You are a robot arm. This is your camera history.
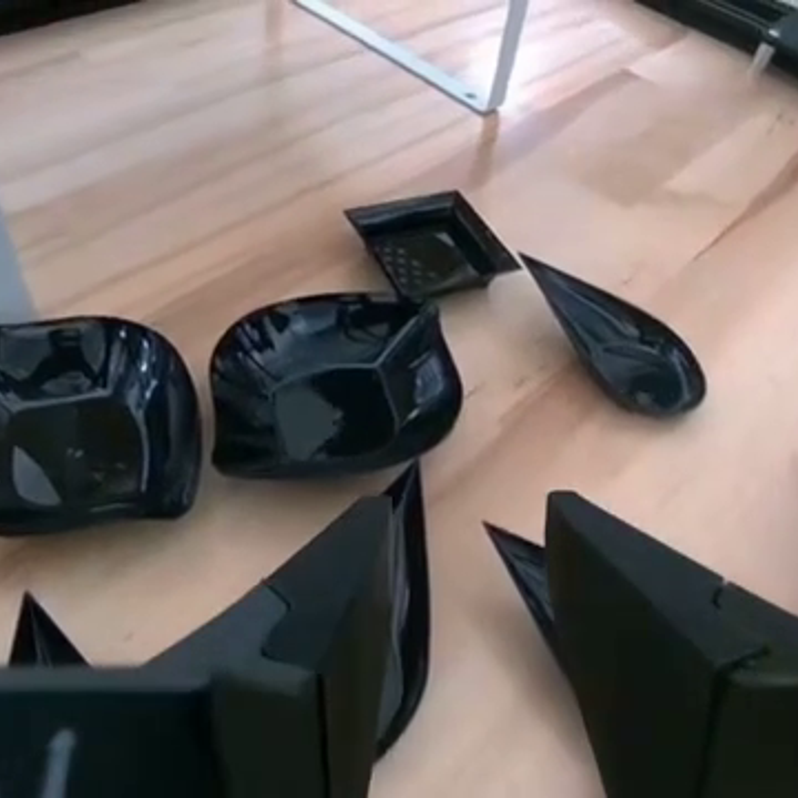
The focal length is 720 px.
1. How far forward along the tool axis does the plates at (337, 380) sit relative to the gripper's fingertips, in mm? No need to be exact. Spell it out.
One hundred sixty-six millimetres
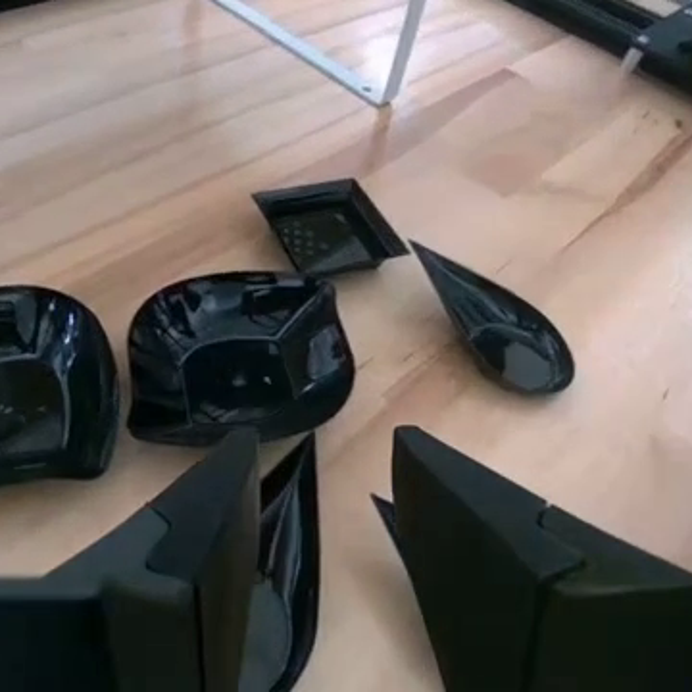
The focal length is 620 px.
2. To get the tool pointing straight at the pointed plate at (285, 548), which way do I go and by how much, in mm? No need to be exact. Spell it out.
Left six millimetres and down eighty-one millimetres
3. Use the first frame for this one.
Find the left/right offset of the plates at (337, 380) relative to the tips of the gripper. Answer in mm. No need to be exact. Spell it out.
Left thirty-eight millimetres
